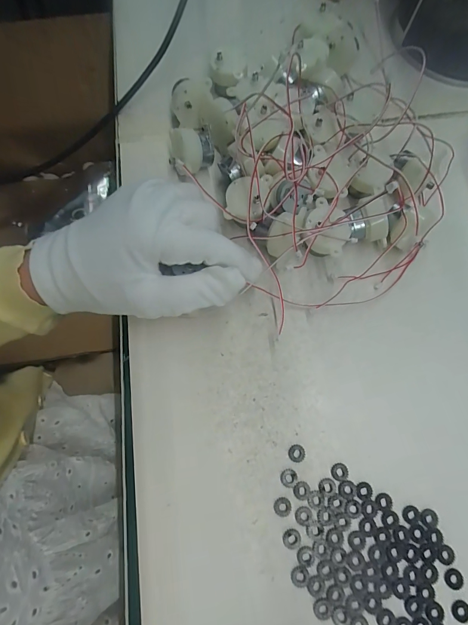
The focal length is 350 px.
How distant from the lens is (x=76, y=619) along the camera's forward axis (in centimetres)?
25.1

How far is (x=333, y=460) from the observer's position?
22.3cm

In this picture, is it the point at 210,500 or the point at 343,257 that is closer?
the point at 210,500

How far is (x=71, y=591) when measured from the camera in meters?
0.244

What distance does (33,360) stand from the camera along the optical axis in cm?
42.0

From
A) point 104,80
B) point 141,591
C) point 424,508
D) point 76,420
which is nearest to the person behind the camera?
point 141,591

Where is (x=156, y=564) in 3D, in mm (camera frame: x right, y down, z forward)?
(-45, 145, 199)

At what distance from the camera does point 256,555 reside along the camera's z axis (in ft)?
0.675

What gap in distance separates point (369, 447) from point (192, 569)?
0.130 m

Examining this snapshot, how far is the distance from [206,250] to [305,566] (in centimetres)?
19.7

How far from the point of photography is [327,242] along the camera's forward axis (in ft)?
0.789

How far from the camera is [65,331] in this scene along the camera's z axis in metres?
0.411

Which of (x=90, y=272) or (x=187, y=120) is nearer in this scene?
(x=90, y=272)

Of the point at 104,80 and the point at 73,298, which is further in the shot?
the point at 104,80

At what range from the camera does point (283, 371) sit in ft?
0.787

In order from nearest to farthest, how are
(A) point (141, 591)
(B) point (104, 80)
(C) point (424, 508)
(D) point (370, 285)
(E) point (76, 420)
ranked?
(A) point (141, 591), (C) point (424, 508), (D) point (370, 285), (E) point (76, 420), (B) point (104, 80)

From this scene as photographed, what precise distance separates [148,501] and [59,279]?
5.81 inches

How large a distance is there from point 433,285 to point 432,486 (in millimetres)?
139

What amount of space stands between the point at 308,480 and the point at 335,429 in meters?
0.036

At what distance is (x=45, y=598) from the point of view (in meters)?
0.226

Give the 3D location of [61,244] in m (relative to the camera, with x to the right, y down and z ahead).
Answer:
(-0.114, -0.045, 0.228)

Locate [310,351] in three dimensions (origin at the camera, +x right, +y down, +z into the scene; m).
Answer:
(0.054, 0.027, 0.244)

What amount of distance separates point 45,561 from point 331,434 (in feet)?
0.705
